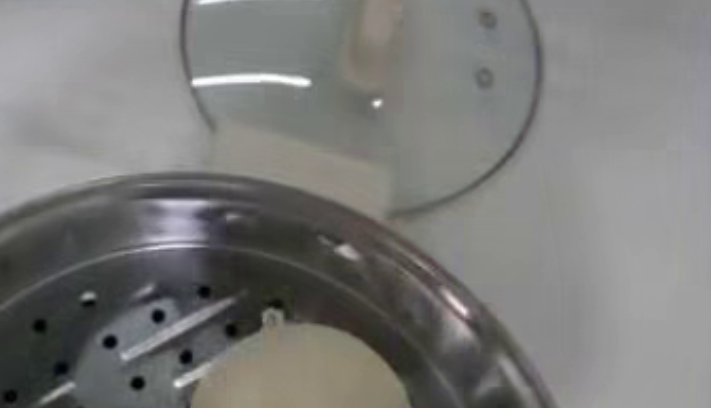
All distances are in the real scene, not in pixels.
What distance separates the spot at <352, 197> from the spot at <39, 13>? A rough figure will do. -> 359 millimetres
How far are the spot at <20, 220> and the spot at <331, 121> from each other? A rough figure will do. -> 314 millimetres
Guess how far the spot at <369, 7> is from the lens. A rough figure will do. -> 507 millimetres
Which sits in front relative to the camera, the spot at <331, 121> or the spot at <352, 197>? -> the spot at <352, 197>
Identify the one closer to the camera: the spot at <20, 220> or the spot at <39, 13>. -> the spot at <20, 220>
